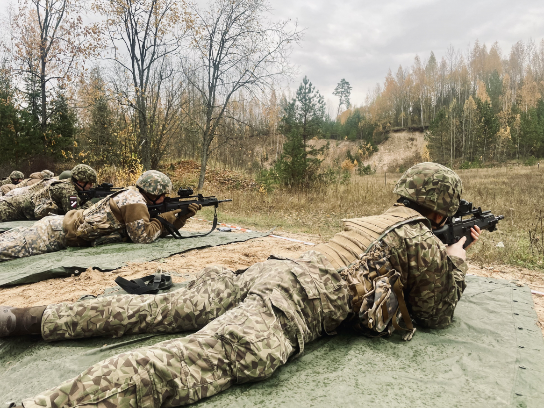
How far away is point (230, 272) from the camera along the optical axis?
2426 mm

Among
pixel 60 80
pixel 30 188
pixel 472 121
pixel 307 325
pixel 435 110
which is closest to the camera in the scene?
pixel 307 325

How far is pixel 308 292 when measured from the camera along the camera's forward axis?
6.27 feet

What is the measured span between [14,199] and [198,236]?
5.02 metres

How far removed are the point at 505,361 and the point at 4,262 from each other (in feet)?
19.1

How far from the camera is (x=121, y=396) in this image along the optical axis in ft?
4.57

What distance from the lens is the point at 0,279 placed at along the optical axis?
12.5 feet

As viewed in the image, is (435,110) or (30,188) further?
(435,110)

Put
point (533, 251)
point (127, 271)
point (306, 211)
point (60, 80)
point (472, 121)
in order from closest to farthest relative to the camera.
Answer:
point (127, 271)
point (533, 251)
point (306, 211)
point (60, 80)
point (472, 121)

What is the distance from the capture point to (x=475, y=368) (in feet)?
6.44

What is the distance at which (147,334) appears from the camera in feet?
7.50

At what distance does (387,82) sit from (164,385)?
6633 centimetres

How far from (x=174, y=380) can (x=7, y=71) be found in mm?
19788

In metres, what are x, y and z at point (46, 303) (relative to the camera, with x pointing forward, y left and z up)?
(3.22, 2.29, -1.01)

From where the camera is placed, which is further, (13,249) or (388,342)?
(13,249)

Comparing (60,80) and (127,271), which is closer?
(127,271)

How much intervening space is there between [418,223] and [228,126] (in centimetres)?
1306

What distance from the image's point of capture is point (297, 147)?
12.8 meters

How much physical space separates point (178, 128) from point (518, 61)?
189 feet

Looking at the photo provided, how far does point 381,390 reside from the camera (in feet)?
5.66

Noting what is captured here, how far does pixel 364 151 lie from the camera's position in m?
44.2

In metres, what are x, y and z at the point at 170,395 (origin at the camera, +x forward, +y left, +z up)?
(1.52, 0.49, -0.92)

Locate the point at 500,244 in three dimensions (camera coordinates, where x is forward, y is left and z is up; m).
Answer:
(5.27, -3.75, -0.67)
